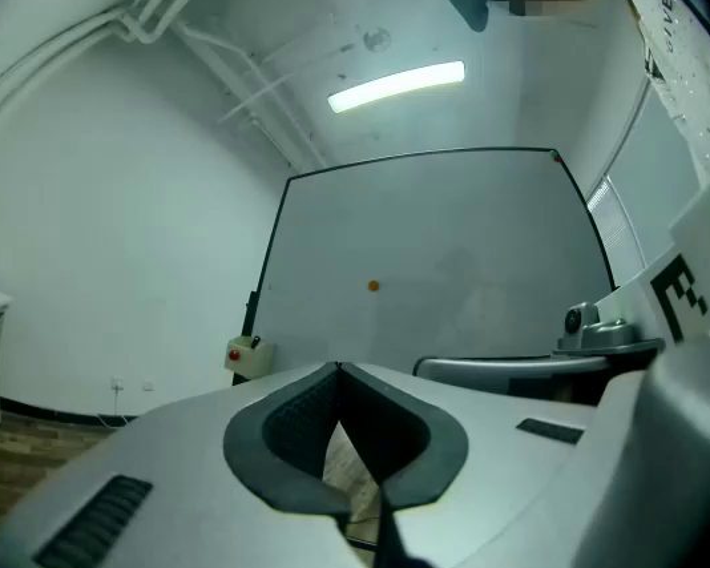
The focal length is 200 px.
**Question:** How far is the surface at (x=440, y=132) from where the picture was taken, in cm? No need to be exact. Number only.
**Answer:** 220

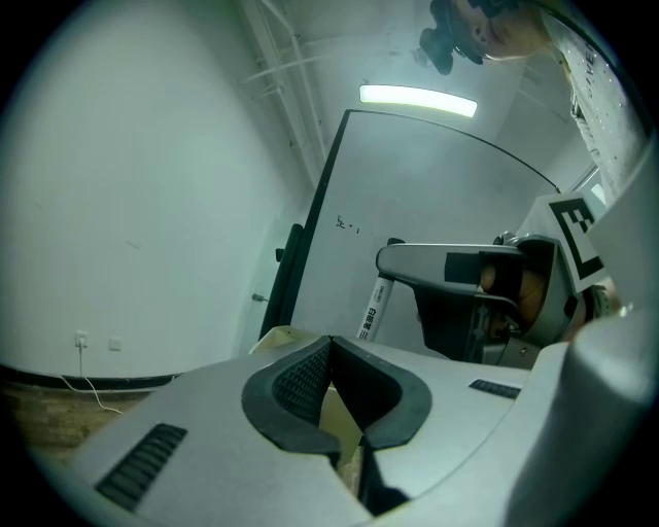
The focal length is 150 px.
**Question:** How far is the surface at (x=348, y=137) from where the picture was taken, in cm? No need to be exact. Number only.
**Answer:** 38

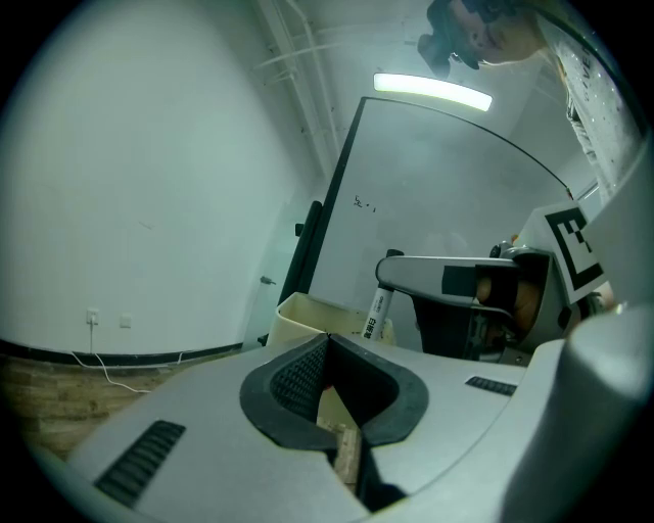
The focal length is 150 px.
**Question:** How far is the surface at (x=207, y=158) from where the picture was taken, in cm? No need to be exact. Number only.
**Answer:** 96

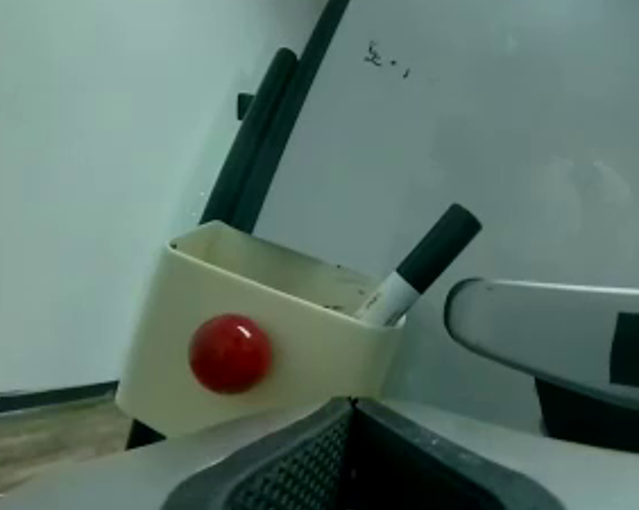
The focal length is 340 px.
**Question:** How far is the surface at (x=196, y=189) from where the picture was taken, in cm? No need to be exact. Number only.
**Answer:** 203

